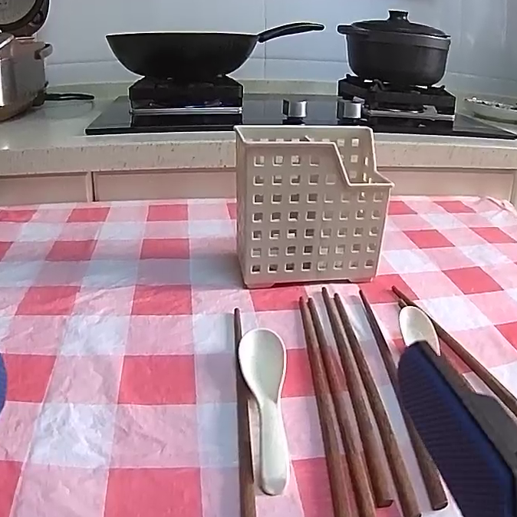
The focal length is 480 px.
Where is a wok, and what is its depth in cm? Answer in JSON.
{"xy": [186, 56], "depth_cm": 83.3}
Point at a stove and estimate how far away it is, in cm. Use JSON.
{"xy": [156, 107], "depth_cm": 87.0}
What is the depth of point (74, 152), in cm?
66.5
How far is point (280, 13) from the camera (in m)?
1.168
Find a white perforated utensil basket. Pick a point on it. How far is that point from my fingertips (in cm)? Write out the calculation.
Where the fingertips would meet: at (202, 340), depth: about 13.1 cm
White perforated utensil basket: at (313, 194), depth: about 43.5 cm
Forward = object depth - fingertip depth = 43.5 - 13.1 = 30.4 cm
Right of the fingertips: about 10.3 cm
Down from the fingertips: about -5.5 cm
Distance = sqrt(forward^2 + right^2 + down^2) = sqrt(30.4^2 + 10.3^2 + (-5.5)^2) = 32.6 cm
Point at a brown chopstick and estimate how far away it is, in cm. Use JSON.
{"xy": [343, 516], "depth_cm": 21.7}
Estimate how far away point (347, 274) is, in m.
0.468
